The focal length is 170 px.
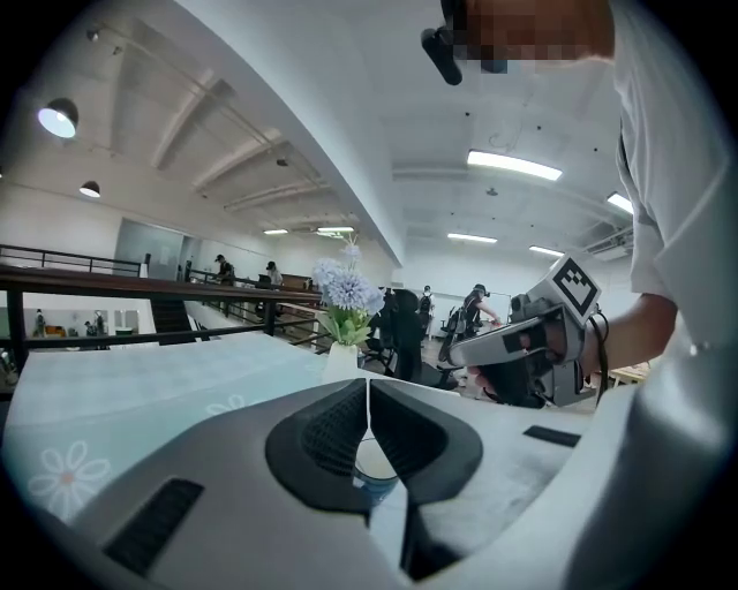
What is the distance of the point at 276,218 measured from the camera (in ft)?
17.963

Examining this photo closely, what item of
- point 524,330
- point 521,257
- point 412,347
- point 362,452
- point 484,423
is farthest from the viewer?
point 521,257

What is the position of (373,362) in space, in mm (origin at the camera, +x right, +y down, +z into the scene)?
(54, 1104, 2706)

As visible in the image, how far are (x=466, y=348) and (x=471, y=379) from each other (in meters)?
3.050

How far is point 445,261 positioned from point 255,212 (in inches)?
264.64

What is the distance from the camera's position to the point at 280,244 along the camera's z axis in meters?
5.947

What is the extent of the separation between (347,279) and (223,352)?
0.712 meters

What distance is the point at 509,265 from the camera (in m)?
4.750

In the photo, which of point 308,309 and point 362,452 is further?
point 308,309

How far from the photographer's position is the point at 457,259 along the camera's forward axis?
5.226 m

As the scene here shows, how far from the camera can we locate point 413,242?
18.384ft

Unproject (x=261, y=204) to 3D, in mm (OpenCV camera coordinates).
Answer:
(-3429, -2849, 4634)

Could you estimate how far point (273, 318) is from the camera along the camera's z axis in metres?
1.098

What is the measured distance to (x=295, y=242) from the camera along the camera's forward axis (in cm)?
592.4

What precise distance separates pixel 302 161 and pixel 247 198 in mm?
2792

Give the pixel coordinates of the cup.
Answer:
(376, 470)

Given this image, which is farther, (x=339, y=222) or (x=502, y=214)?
(x=339, y=222)

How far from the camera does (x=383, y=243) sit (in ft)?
11.952
